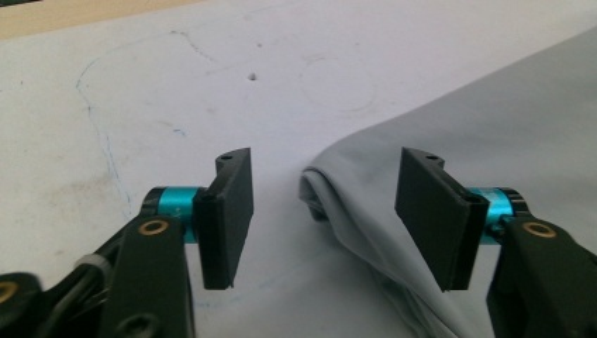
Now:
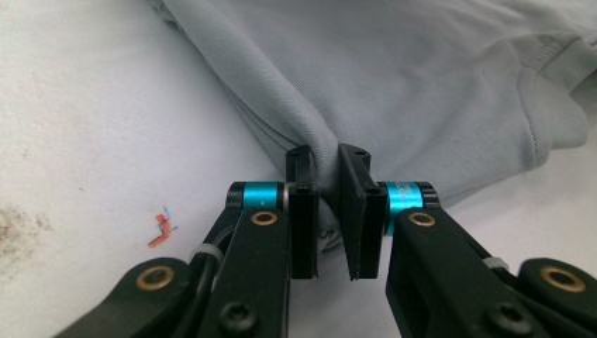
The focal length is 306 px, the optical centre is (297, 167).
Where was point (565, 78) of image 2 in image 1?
out of view
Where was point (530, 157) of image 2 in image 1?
out of view
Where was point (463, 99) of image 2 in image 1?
out of view
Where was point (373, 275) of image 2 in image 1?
on the gripper
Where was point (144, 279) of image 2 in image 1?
on the gripper
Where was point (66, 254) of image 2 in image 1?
out of view
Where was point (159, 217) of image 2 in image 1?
out of view
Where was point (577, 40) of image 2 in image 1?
out of view
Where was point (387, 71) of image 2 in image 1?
out of view
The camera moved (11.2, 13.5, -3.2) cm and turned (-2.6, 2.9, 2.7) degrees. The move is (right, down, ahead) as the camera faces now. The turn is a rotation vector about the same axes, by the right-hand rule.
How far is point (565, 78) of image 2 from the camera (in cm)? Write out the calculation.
In image 1: out of view, so can't triangulate
Estimated depth: about 16.3 cm
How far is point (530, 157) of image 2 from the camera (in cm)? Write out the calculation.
In image 1: out of view, so can't triangulate
Estimated depth: about 11.7 cm
